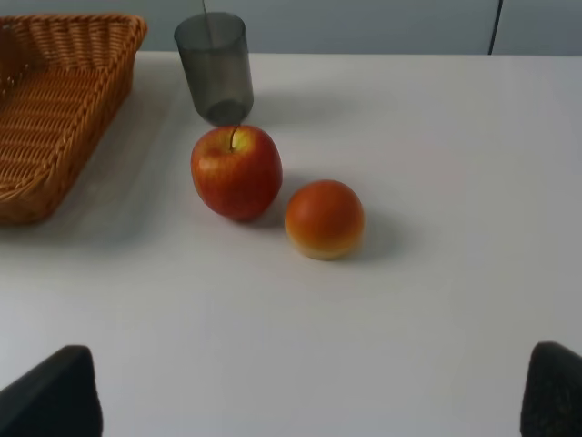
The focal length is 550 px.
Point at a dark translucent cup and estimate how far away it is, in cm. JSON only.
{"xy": [215, 66], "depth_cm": 53.0}
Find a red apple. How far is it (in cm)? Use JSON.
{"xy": [235, 171], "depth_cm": 45.3}
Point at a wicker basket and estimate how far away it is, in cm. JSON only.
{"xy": [55, 109], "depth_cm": 61.0}
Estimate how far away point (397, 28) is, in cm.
71.5
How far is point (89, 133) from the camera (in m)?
0.540
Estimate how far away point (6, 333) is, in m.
0.438
